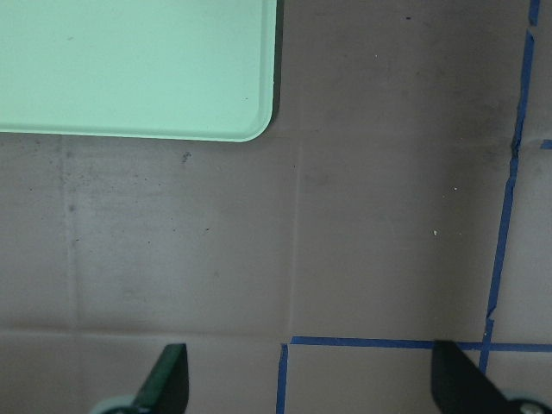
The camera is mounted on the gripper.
Camera-to-point (133, 130) range, in centimetres? Answer in JSON.
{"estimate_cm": 42.1}
What distance separates point (21, 298) from point (410, 281), in centimetres? Answer in JSON.
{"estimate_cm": 44.7}
Camera distance of point (273, 49), in centimetres? Answer in JSON.
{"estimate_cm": 40.8}
Depth to point (160, 221), please. I need it in centimetres. Answer in JSON.
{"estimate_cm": 44.1}
